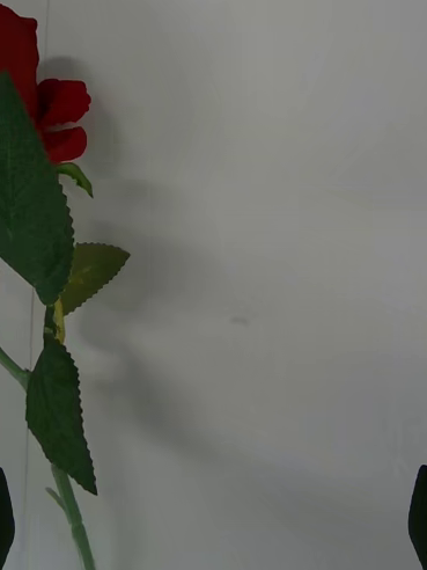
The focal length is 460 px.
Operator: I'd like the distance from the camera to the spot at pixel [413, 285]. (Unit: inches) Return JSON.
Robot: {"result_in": 7.6}
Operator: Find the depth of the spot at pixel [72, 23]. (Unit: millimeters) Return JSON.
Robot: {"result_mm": 183}
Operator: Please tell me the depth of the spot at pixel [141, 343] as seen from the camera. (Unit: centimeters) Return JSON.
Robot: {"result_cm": 21.4}
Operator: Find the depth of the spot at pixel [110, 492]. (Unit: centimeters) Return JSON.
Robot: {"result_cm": 23.6}
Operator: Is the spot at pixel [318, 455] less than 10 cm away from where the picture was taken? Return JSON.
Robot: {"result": false}
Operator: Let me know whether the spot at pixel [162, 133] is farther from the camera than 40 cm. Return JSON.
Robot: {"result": false}
